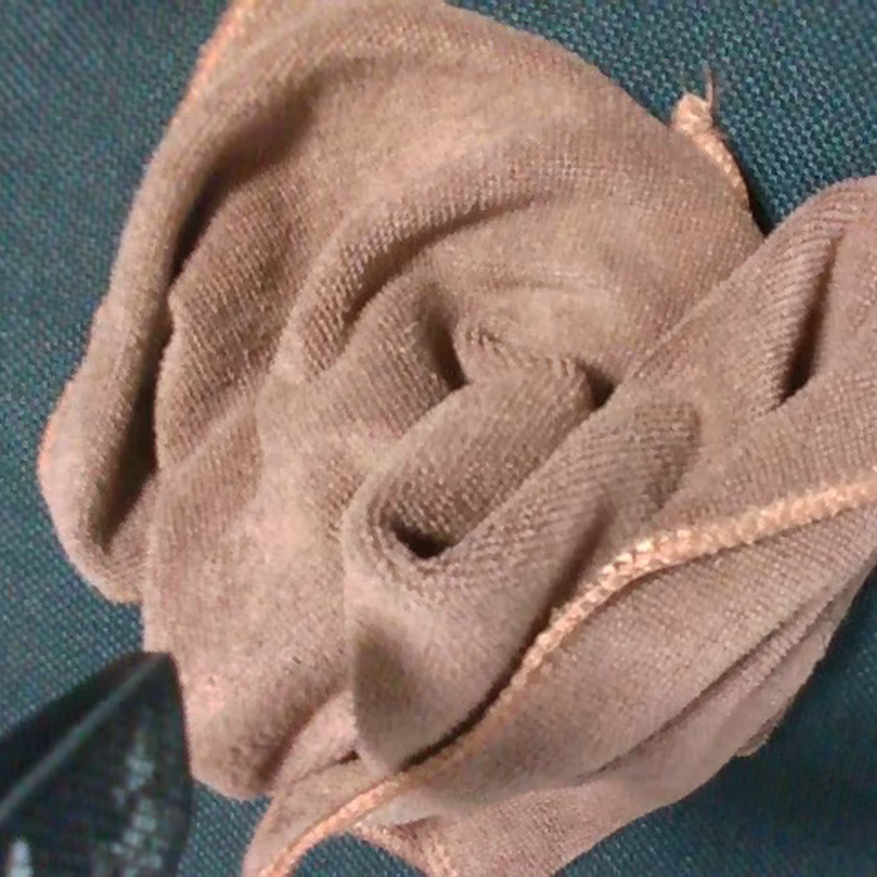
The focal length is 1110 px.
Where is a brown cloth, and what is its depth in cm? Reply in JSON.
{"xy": [490, 466], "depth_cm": 15.6}
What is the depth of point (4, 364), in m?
0.213
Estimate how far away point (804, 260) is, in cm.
17.7
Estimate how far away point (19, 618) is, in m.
0.226
